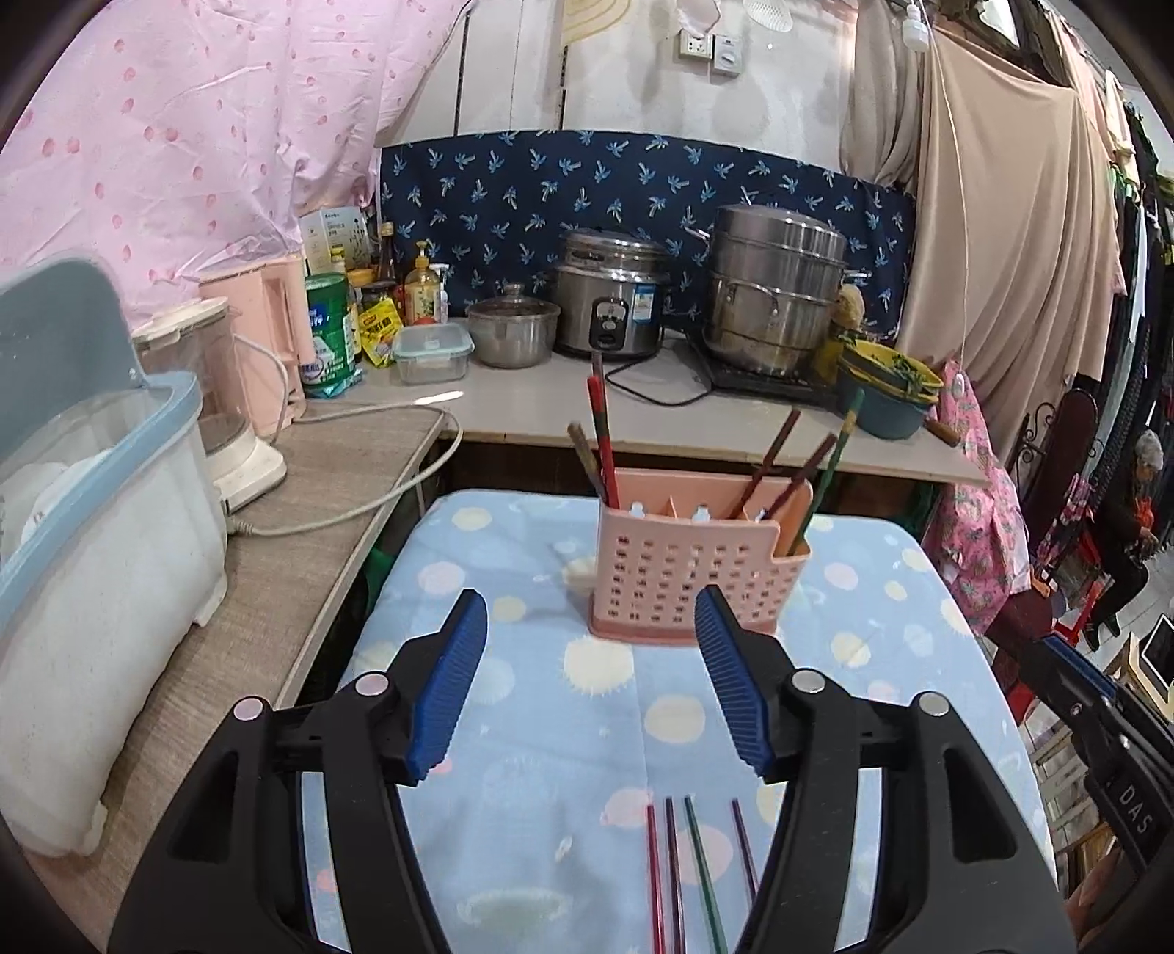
distance from the steel steamer pot at 776,263 to the small pot at 511,329 is roughly 50.3 cm
Edge to edge, the small pot at 511,329 spans 17.2 cm.
